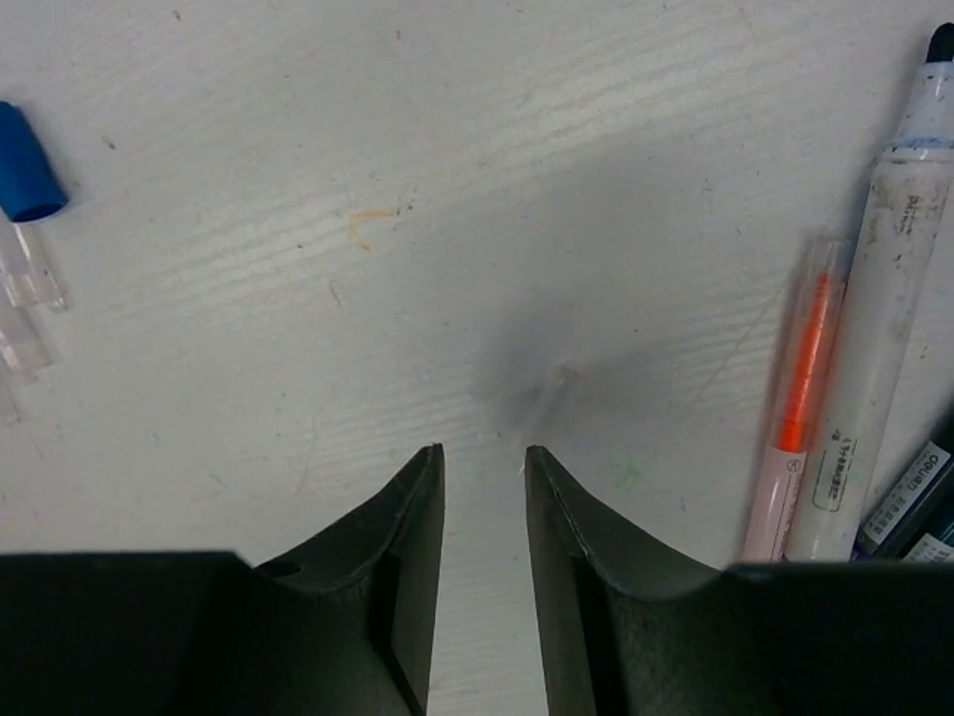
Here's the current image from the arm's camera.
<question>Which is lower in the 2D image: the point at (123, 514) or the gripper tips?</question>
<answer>the point at (123, 514)</answer>
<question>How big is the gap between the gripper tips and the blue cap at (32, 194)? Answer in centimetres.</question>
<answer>15 centimeters</answer>
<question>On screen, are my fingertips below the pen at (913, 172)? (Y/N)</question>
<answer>Y</answer>
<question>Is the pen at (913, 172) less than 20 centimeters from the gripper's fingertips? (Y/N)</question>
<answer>Y</answer>
